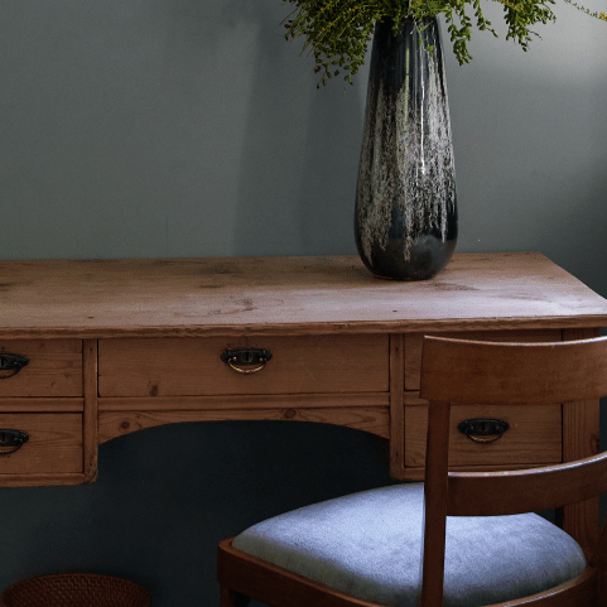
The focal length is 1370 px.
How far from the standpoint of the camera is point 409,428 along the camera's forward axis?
2152 mm

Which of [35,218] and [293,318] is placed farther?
[35,218]

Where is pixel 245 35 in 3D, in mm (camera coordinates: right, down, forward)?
(-108, -499, 2540)

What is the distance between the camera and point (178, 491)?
2.65 m

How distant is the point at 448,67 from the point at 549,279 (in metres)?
0.48

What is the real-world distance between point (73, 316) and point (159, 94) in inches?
23.7

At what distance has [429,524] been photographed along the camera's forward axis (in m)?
1.80

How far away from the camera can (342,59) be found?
2403 millimetres

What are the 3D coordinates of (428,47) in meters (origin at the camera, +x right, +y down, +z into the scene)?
(0.21, -0.43, 2.29)

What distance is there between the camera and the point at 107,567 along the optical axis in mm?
2656

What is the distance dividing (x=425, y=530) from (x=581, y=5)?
1188 mm

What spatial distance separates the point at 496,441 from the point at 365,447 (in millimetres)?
526

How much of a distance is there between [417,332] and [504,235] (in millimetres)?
596

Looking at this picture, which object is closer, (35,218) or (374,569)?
(374,569)

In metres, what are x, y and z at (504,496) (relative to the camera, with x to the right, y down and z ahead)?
(0.26, 0.25, 1.80)

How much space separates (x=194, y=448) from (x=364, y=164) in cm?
68

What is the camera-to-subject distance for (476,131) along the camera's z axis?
8.56 ft

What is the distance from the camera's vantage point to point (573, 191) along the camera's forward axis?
8.65 feet

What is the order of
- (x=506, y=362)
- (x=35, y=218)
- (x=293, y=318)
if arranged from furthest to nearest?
1. (x=35, y=218)
2. (x=293, y=318)
3. (x=506, y=362)

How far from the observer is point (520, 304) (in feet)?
7.18

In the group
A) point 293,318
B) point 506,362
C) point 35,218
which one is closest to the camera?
point 506,362

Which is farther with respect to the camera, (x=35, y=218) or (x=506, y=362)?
(x=35, y=218)

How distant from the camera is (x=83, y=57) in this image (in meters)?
2.54
